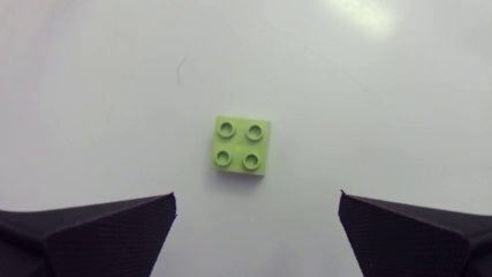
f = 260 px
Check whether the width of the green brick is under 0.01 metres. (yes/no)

no

